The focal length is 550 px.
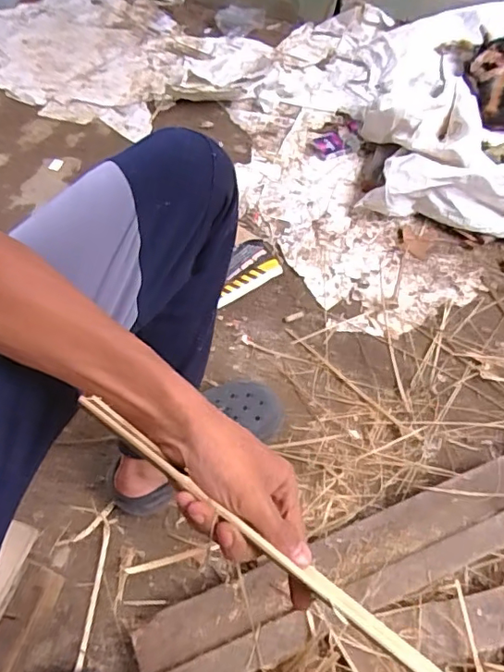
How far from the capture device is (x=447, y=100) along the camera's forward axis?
3.733ft

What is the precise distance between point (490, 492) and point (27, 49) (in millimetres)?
1403

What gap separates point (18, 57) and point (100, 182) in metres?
1.078

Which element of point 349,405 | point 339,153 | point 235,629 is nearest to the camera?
point 235,629

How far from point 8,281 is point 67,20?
1.297 metres

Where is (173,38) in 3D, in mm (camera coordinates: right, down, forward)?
(-203, -768, 1338)

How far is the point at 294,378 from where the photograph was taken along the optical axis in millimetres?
939

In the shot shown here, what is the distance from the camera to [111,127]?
1194 millimetres

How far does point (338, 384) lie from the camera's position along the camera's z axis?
941mm

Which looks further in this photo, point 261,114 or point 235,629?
point 261,114

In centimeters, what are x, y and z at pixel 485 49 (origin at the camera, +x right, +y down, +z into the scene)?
(54.3, -66.9, 122.9)

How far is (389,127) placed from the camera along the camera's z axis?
107.9 centimetres

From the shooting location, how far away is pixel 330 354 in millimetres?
966

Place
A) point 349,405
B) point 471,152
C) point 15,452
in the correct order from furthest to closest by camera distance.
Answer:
point 471,152
point 349,405
point 15,452

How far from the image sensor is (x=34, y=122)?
1.187 meters

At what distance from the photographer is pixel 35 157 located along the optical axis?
1139 millimetres

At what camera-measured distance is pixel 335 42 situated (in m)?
1.368

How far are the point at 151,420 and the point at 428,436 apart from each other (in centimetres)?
60.3

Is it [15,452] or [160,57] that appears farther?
[160,57]

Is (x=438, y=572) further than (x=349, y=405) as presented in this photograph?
No

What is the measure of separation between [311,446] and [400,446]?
0.458 feet

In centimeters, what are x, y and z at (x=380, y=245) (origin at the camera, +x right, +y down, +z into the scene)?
(24.8, -17.9, 105.2)

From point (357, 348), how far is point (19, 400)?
2.067 feet
